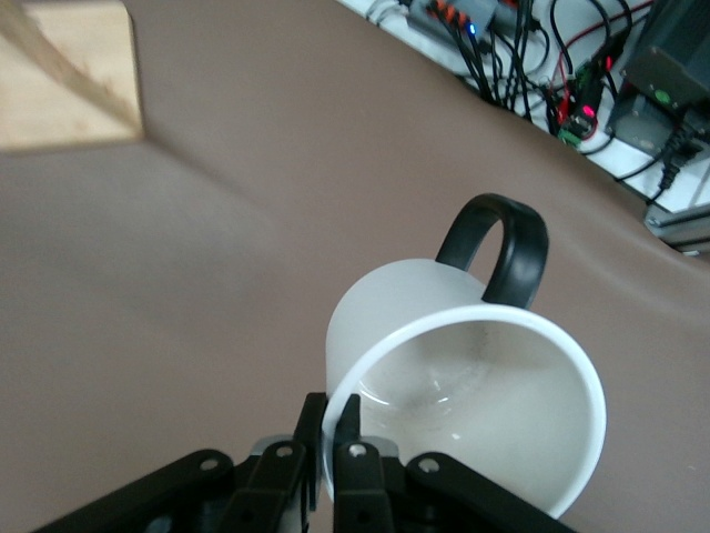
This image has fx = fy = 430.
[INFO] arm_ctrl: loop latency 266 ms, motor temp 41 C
does the cup @ (x=466, y=389) exceed 0.1 m in distance from the camera
(yes/no)
Answer:
yes
What's the depth of the spot at pixel (x=34, y=203) in this frame? Answer in a sentence.
Answer:
The camera is separated from the spot at pixel (x=34, y=203) by 0.474 m.
Give me the depth of the spot at pixel (x=265, y=492). Answer in a sentence.
Answer:
The spot at pixel (x=265, y=492) is at a depth of 0.094 m.
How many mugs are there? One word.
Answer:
One
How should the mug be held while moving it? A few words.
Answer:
Grip firmly, avoid knocking it
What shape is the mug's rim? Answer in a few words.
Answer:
Round, like a circle
Which is closer: the spot at pixel (x=272, y=515), the spot at pixel (x=627, y=291)? Answer in a sentence.
Answer:
Of the spot at pixel (x=272, y=515) and the spot at pixel (x=627, y=291), the lower depth value goes to the spot at pixel (x=272, y=515).
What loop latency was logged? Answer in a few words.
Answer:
266 ms
